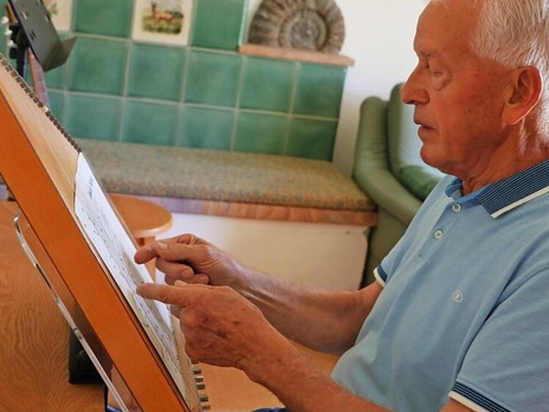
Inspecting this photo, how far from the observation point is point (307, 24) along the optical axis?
344 centimetres

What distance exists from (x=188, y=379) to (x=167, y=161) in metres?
2.25

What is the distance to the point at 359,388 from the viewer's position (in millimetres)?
1213

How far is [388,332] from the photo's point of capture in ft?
3.96

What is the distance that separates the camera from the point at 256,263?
3123 millimetres

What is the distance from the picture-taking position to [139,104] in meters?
3.33

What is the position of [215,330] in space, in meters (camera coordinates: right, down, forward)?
(-0.07, 0.15, 0.96)

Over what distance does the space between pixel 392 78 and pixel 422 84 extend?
99.1 inches

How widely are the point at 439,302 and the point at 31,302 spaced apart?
61 cm

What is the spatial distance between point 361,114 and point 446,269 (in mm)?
2324

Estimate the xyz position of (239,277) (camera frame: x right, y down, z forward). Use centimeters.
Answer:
(-6, 11, 132)

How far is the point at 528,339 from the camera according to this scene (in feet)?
3.09

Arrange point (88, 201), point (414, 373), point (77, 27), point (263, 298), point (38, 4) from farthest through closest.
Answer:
point (77, 27), point (38, 4), point (263, 298), point (414, 373), point (88, 201)

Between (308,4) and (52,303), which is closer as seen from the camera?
(52,303)

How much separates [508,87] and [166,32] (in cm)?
236

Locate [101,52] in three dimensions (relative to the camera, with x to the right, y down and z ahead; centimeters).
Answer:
(-69, -61, 324)

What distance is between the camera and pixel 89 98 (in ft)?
10.8

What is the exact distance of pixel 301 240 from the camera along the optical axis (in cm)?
314

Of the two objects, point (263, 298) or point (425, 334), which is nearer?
point (425, 334)

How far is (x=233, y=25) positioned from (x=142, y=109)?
50cm

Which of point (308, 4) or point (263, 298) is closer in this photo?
point (263, 298)

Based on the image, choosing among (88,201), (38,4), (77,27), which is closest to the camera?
(88,201)

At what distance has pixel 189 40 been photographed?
3.29 meters
